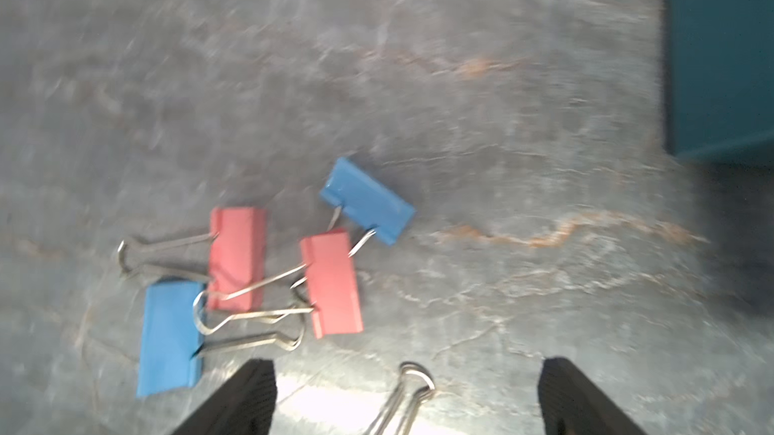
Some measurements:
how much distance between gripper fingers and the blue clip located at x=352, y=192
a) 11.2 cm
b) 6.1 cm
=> a
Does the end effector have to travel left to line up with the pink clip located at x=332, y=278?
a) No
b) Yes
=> b
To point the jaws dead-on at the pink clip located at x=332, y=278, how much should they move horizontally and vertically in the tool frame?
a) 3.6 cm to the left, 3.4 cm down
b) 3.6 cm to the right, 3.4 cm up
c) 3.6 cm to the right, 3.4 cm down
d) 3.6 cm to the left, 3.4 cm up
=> a
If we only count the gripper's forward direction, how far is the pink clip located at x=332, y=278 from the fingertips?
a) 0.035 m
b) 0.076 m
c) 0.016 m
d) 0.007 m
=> b
